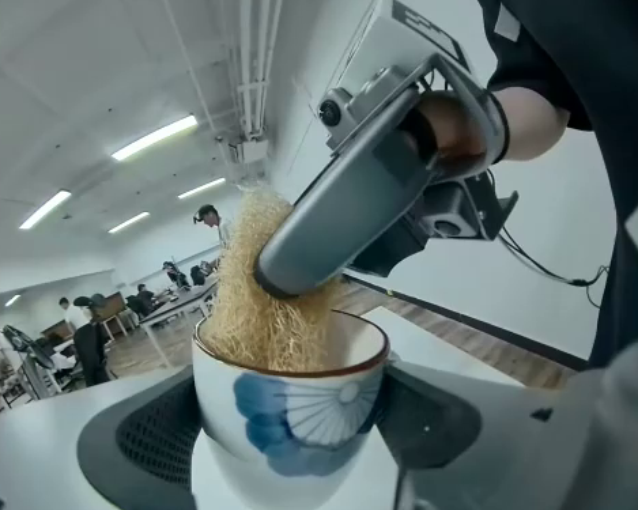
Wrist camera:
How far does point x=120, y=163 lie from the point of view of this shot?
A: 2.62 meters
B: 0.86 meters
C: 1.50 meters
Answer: A
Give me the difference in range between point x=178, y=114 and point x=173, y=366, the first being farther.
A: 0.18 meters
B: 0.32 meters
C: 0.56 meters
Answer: C
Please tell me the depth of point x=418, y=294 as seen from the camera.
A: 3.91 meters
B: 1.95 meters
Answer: B
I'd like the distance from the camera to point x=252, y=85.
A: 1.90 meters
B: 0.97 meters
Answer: A
